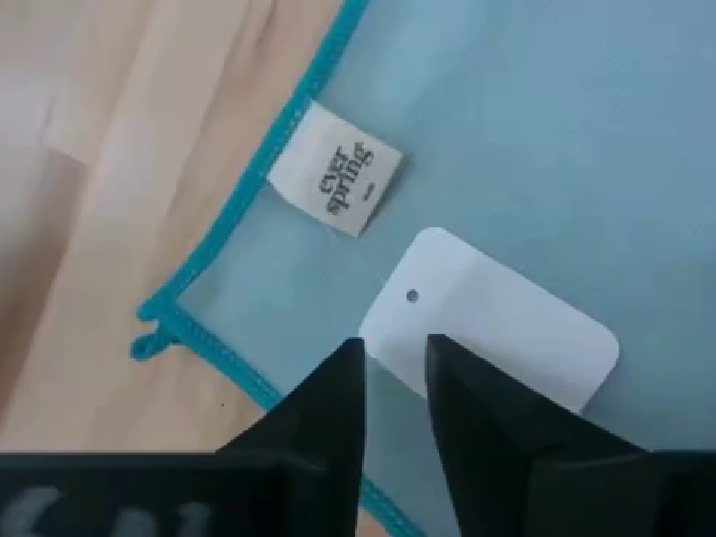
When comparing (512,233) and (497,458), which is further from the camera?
(512,233)

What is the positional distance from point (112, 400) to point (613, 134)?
6.41 inches

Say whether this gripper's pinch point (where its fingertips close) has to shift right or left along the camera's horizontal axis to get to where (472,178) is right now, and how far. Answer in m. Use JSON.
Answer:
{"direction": "right", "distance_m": 0.019}

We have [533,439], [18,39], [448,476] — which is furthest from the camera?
[18,39]

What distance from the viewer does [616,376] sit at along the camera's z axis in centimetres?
9.6

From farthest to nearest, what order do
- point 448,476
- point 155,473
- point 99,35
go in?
point 99,35
point 448,476
point 155,473

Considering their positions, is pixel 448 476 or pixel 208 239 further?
pixel 208 239

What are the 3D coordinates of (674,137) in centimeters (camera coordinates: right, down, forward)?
(6.2, -2.6, 9.6)

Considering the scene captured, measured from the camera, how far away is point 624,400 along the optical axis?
95 mm

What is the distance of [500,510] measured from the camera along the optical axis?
6.6 centimetres

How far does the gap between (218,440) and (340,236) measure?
0.226 feet

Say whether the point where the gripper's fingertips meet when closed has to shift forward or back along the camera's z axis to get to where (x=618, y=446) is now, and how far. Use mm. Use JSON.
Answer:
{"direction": "back", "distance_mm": 50}

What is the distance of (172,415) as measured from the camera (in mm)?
146

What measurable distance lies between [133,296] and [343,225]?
3.16 inches

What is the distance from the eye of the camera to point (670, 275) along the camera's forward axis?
0.308 feet

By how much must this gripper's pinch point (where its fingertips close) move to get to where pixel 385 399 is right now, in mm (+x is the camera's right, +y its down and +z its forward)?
(-1, 11, 7)

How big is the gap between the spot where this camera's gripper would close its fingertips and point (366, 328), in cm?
1.4

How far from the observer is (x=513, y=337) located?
4.14 inches

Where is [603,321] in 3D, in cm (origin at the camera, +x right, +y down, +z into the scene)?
(4.9, 1.1, 9.8)

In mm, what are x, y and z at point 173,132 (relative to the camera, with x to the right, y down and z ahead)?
(-61, -45, 158)

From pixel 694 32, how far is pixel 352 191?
7.9cm

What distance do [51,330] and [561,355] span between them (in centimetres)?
17.4

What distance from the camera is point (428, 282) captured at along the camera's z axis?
0.115 metres

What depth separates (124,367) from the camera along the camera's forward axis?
0.514 feet

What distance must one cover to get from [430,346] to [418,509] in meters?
0.040

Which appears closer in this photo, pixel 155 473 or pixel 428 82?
pixel 155 473

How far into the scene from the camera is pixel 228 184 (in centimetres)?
14.5
